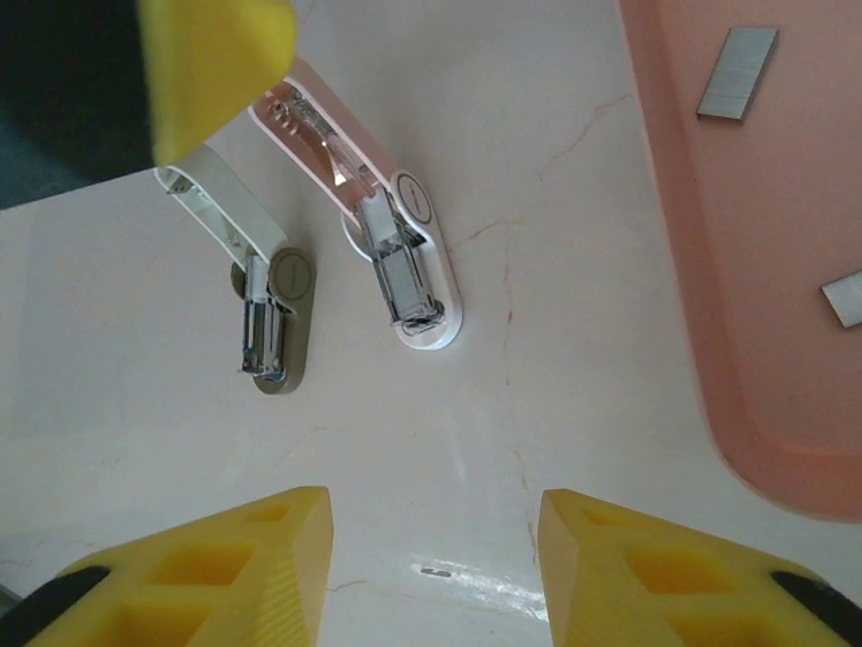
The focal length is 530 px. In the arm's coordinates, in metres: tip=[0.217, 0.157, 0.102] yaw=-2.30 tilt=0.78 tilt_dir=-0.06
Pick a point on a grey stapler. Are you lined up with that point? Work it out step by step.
Grey stapler: at (270, 317)
Where the gripper would land, going straight down: (582, 455)
Error right in the image ≈ -0.127 m
Error up in the image ≈ 0.051 m
Image right, in the arm's axes = (cos(yaw), sin(yaw)) = (cos(-2.30), sin(-2.30)) = (-0.666, -0.746)
Image up, in the arm's axes = (-sin(yaw), cos(yaw)) = (0.746, -0.666)
Move = error right * image right + error up * image up = -0.127 * (-0.666, -0.746) + 0.051 * (0.746, -0.666) = (0.123, 0.061) m
Target = tip + move = (0.217, 0.157) + (0.123, 0.061) = (0.340, 0.218) m
Distance to move = sqrt(0.123^2 + 0.061^2) = 0.137 m
Lined up (within 0.02 m)? 0.137 >= 0.02, so no
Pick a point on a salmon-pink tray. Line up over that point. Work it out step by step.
Salmon-pink tray: at (754, 310)
Where the gripper would land, going straight down: (582, 455)
Error right in the image ≈ 0.051 m
Error up in the image ≈ 0.042 m
Image right, in the arm's axes = (cos(yaw), sin(yaw)) = (cos(-2.30), sin(-2.30)) = (-0.666, -0.746)
Image up, in the arm's axes = (-sin(yaw), cos(yaw)) = (0.746, -0.666)
Move = error right * image right + error up * image up = 0.051 * (-0.666, -0.746) + 0.042 * (0.746, -0.666) = (-0.003, -0.066) m
Target = tip + move = (0.217, 0.157) + (-0.003, -0.066) = (0.214, 0.091) m
Distance to move = sqrt((-0.003)^2 + (-0.066)^2) = 0.066 m
Lined up before moving (within 0.02 m)? 0.066 >= 0.02, so no
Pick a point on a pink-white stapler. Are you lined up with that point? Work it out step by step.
Pink-white stapler: at (404, 270)
Where the gripper would land, going straight down: (582, 455)
Error right in the image ≈ -0.058 m
Error up in the image ≈ 0.063 m
Image right, in the arm's axes = (cos(yaw), sin(yaw)) = (cos(-2.30), sin(-2.30)) = (-0.666, -0.746)
Image up, in the arm's axes = (-sin(yaw), cos(yaw)) = (0.746, -0.666)
Move = error right * image right + error up * image up = -0.058 * (-0.666, -0.746) + 0.063 * (0.746, -0.666) = (0.086, 0.001) m
Target = tip + move = (0.217, 0.157) + (0.086, 0.001) = (0.303, 0.158) m
Distance to move = sqrt(0.086^2 + 0.001^2) = 0.086 m
Lined up (within 0.02 m)? 0.086 >= 0.02, so no
